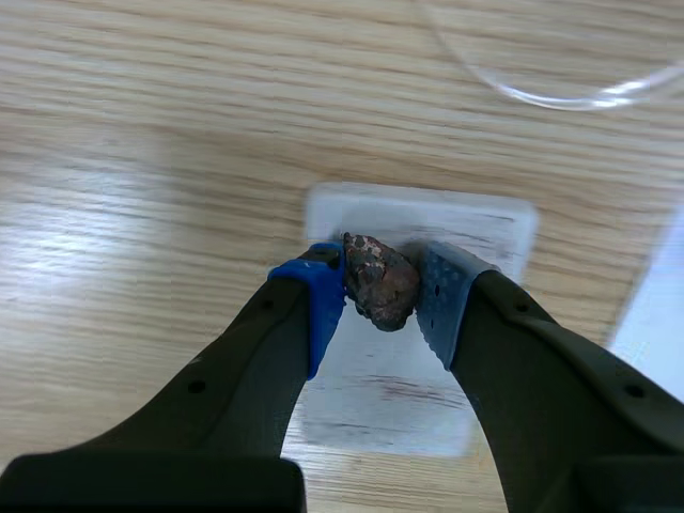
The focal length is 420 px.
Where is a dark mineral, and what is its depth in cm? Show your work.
Position in the image: (383, 282)
Opposite edges: (346, 282), (419, 282)
Apparent span = 419 - 346 = 73 px
Real span ≈ 2.3 cm
Depth = focal length × real span / apparent span = 420 × 2.3 / 73 = 13.2 cm
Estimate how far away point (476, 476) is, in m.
0.181
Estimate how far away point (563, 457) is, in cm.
8.0
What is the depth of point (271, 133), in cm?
11.6
